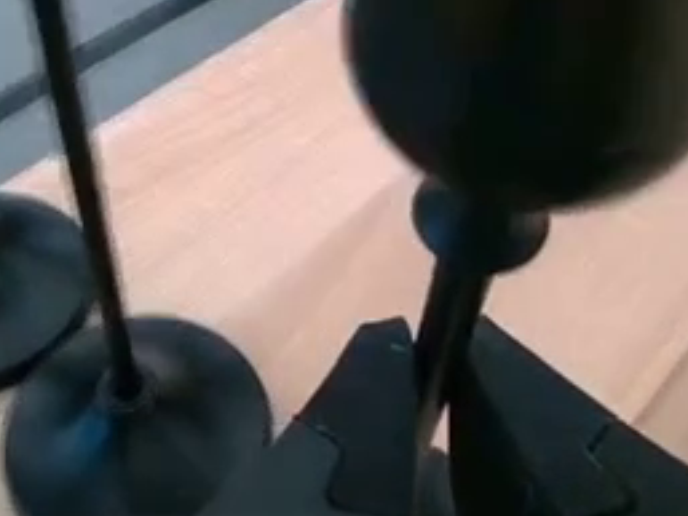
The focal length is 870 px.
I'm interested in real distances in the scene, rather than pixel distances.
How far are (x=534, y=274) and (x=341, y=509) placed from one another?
8.09 inches

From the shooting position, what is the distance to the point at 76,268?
0.241 m

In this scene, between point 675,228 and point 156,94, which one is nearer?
point 675,228

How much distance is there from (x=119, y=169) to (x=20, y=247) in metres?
0.050

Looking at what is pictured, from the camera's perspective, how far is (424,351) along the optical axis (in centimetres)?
9.2

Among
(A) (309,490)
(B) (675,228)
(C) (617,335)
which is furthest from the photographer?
(B) (675,228)

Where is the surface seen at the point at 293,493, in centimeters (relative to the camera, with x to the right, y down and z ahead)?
(-0.4, 1.7, 6.4)

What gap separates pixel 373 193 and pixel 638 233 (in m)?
0.083

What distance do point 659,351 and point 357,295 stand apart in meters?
0.087

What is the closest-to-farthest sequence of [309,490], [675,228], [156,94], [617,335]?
[309,490]
[617,335]
[675,228]
[156,94]

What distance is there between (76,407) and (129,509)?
0.029m

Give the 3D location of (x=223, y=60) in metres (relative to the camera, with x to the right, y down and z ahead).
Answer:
(-0.043, -0.071, 0.305)

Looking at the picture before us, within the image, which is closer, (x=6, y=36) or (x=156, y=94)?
(x=156, y=94)

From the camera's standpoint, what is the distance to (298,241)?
26.2 cm

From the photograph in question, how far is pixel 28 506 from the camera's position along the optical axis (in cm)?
21.0

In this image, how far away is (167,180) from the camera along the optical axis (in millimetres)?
274

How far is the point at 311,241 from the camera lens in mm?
263

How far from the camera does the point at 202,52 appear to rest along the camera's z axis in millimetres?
1735

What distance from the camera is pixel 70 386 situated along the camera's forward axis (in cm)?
22.0

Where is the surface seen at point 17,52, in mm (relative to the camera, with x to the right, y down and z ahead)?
(-649, -411, 1706)

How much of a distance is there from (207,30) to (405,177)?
1.595 meters

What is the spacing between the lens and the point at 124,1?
5.920 ft
